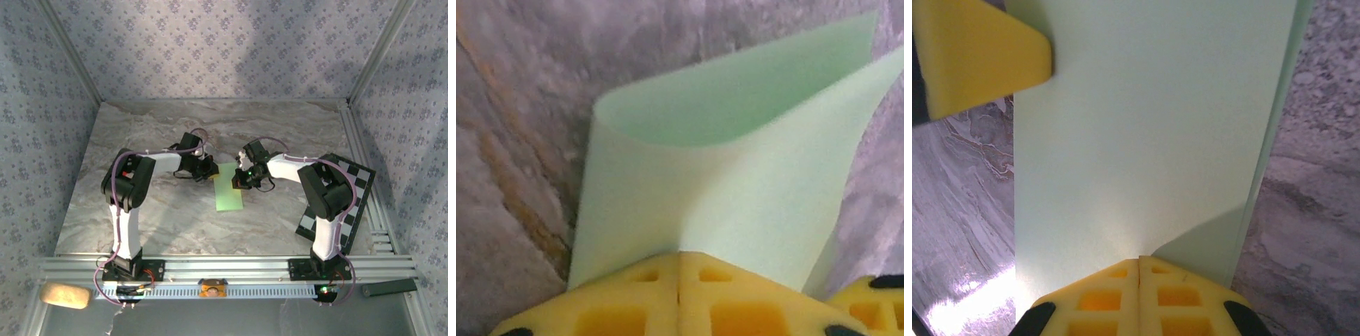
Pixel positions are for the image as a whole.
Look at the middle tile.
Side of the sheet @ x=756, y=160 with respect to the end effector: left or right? Right.
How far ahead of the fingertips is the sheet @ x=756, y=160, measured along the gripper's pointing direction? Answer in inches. Still 0.6 inches.
